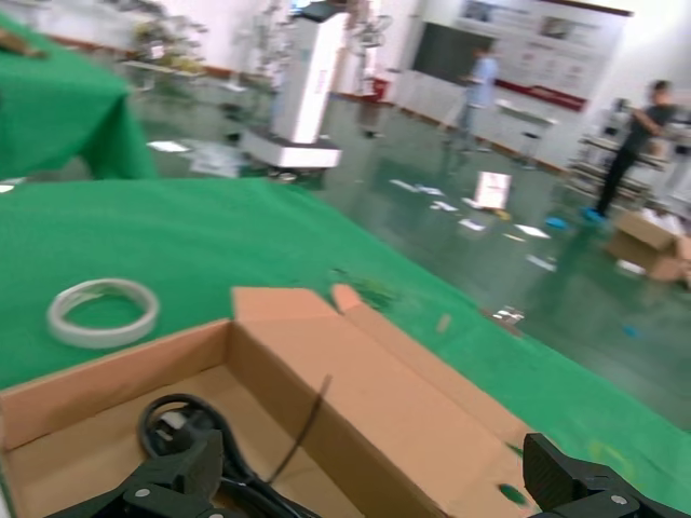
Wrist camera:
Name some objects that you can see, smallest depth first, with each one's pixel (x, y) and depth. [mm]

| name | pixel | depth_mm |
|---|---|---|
| black power cable | [172, 423] | 313 |
| open cardboard box | [397, 432] | 339 |
| white tape roll | [64, 331] | 365 |
| white robot | [293, 139] | 3018 |
| white paper sheet | [173, 147] | 3267 |
| brown cardboard box | [635, 240] | 3486 |
| white paper sheet | [624, 264] | 3574 |
| blue plastic object | [555, 222] | 4103 |

